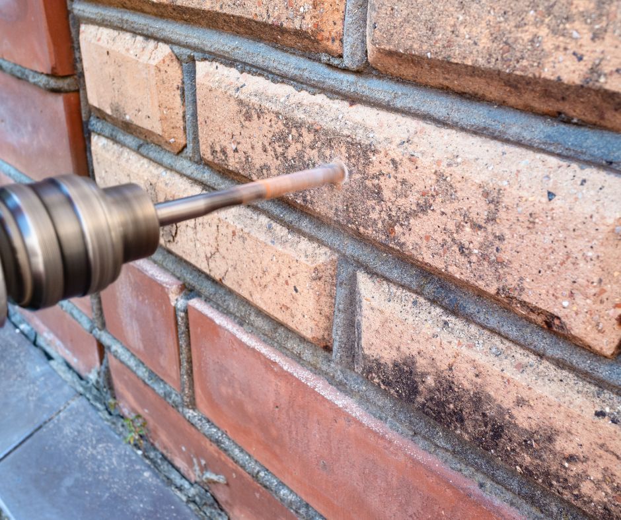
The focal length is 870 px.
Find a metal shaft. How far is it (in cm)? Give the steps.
Location: (249, 193)
Edges: (158, 214), (345, 169)
Apparent size = √((345 - 158)² + (214 - 169)²) = 192 px
True size ≈ 9.6 cm
Distance from the camera = focal length × true size / apparent size = 870 × 9.6 / 192 = 43.5 cm
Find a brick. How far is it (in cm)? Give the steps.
Location: (238, 246)
Edges: (92, 145), (331, 313)
Apparent size = √((331 - 92)² + (313 - 145)²) = 292 px
True size ≈ 19.4 cm
Distance from the camera = focal length × true size / apparent size = 870 × 19.4 / 292 = 57.8 cm
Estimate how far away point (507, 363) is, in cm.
45.3
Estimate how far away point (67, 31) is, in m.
0.69
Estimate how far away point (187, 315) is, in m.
0.67
